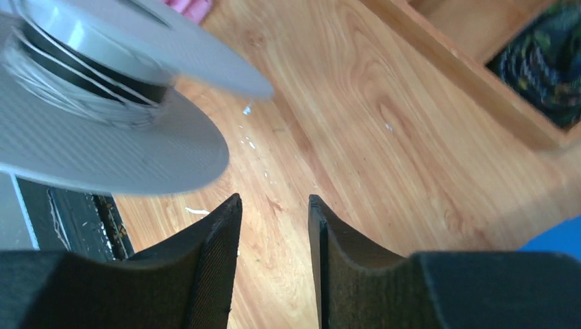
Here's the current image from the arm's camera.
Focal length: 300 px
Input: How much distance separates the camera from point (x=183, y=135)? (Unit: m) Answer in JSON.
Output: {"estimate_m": 0.201}
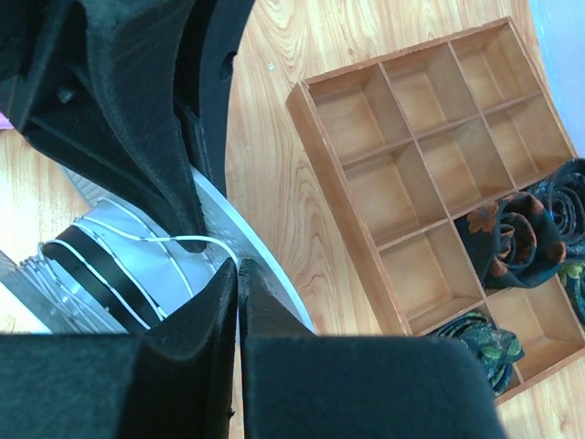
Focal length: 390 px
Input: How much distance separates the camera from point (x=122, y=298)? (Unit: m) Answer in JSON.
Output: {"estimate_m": 0.160}
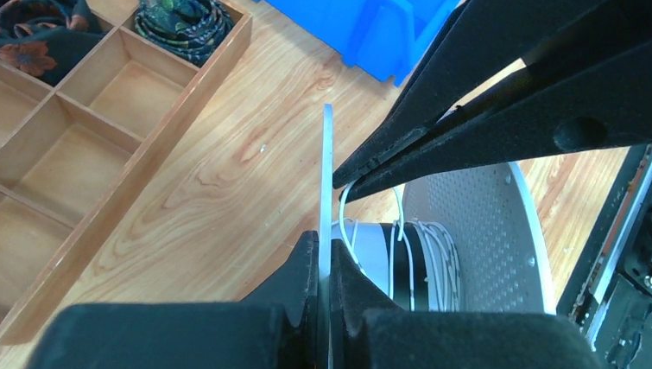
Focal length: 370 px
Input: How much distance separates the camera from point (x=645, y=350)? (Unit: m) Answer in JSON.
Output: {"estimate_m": 0.409}
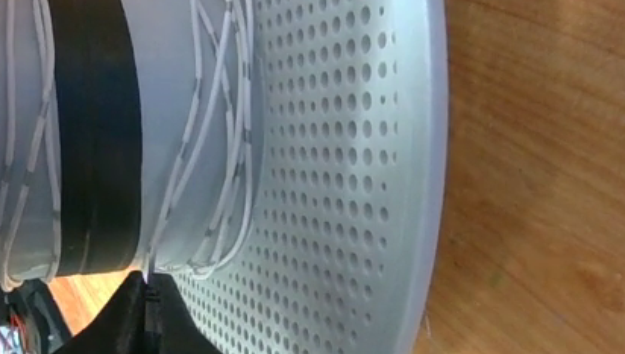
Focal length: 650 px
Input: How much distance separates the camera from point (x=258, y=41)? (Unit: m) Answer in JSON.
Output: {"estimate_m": 0.153}
